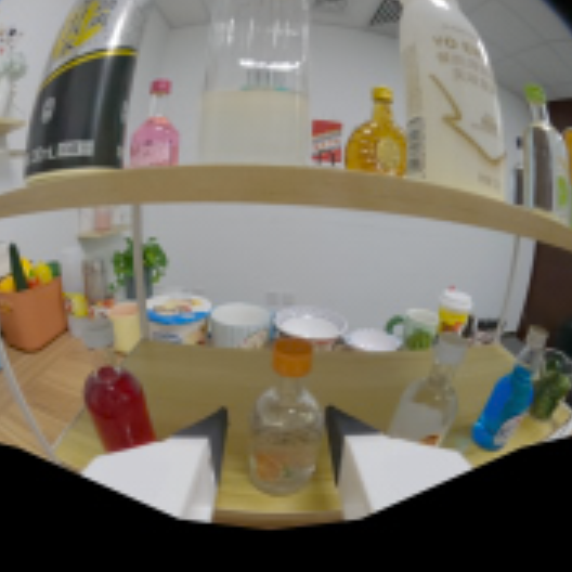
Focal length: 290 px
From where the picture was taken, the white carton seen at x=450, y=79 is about 78 mm away.
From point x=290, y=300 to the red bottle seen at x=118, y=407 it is 1927 mm.
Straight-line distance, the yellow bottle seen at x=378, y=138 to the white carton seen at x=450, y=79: 111 mm.
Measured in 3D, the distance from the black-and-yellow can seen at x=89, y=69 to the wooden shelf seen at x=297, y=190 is 109 mm.
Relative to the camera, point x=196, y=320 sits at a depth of 509 mm.
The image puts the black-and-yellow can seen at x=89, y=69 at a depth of 69 mm.
